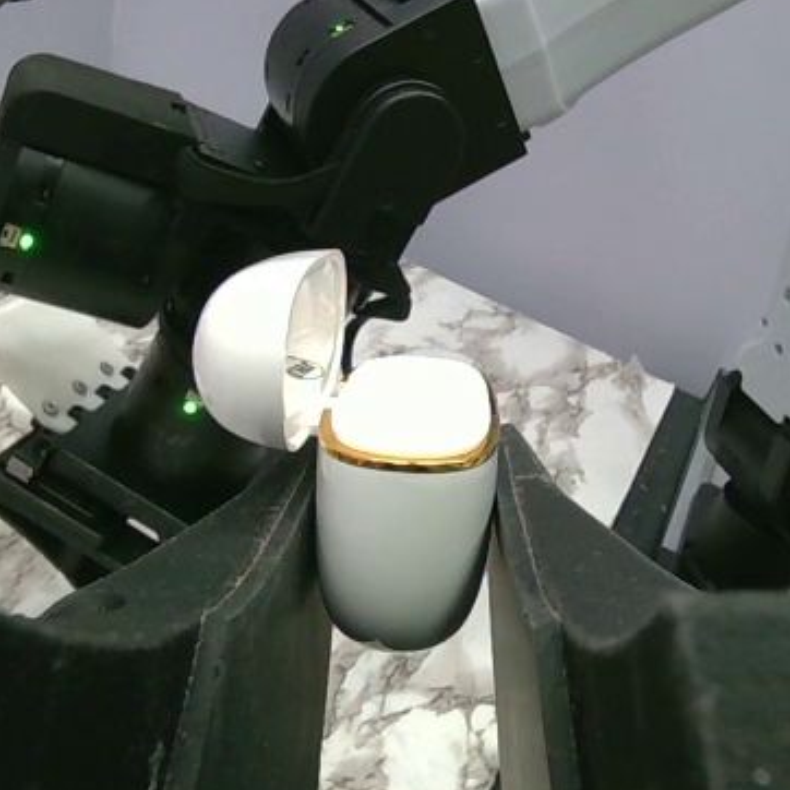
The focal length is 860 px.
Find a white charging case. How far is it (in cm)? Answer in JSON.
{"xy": [409, 431], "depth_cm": 10.5}
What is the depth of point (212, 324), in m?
0.120
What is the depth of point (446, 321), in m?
0.750
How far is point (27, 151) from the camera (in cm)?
23.1
